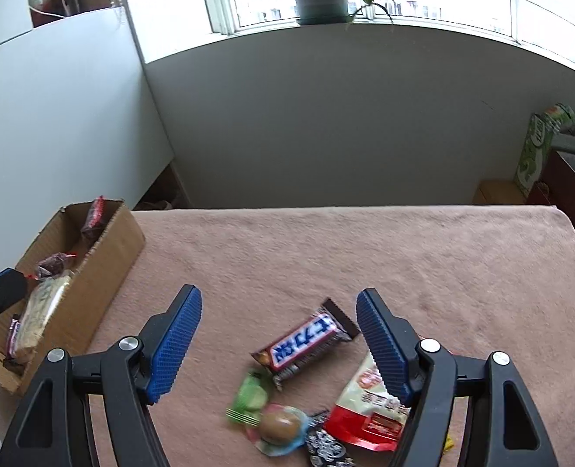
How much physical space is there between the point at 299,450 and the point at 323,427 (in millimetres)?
23

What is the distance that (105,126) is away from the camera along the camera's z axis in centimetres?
47.8

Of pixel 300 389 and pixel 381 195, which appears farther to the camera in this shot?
pixel 381 195

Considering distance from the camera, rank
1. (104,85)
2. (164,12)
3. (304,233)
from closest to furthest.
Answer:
1. (304,233)
2. (104,85)
3. (164,12)

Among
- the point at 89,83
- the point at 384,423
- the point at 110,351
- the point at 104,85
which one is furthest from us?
the point at 104,85

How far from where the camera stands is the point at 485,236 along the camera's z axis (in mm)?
232

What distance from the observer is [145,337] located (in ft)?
0.25

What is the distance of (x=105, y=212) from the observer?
275 millimetres

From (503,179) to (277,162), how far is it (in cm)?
72.2

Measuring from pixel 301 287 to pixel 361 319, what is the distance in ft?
0.41

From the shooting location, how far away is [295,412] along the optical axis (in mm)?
156

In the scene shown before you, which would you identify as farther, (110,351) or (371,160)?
(371,160)

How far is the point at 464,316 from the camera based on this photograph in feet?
0.60

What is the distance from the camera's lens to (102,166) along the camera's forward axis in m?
0.49

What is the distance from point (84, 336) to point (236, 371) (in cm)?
16.1

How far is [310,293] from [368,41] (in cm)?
55.9

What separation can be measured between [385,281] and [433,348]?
0.15m

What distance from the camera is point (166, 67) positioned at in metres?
0.56

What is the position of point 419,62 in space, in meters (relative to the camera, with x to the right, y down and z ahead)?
(0.312, -0.391, 0.476)

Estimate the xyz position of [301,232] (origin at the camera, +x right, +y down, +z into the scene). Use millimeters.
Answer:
(14, -1, 280)

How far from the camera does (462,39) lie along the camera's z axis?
0.40 m

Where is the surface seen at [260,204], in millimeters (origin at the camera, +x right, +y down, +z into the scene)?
(-87, -92, 850)

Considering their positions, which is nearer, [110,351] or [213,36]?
[110,351]
